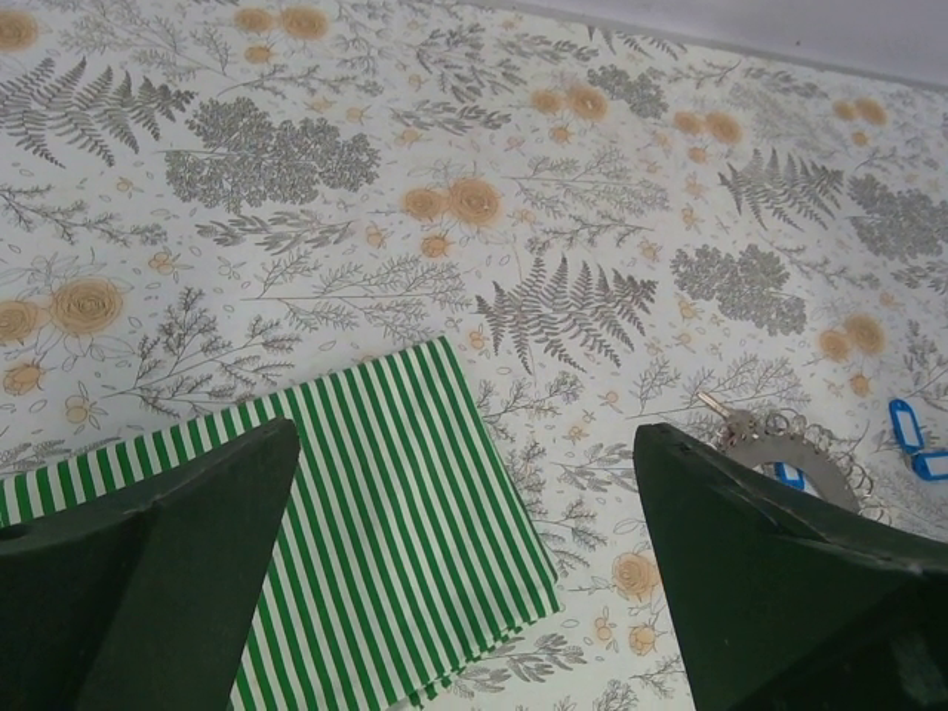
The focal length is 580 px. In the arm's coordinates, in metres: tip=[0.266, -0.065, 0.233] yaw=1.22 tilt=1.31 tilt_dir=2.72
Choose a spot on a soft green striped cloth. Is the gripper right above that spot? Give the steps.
Soft green striped cloth: at (409, 566)
Going straight down, the gripper lands at: (383, 540)
Error right in the image ≈ 0.017 m
Error up in the image ≈ -0.014 m
Image right, in the arm's axes = (cos(yaw), sin(yaw)) = (cos(1.22), sin(1.22)) = (0.344, 0.939)
Image up, in the arm's axes = (-sin(yaw), cos(yaw)) = (-0.939, 0.344)
Move = error right × image right + error up × image up = 0.017 × (0.344, 0.939) + (-0.014) × (-0.939, 0.344) = (0.019, 0.011) m
New position = tip + move = (0.266, -0.065) + (0.019, 0.011) = (0.285, -0.054) m
Distance to move = √(0.019² + 0.011²) = 0.022 m
Lined up (within 0.02 m)? 0.022 ≥ 0.02, so no
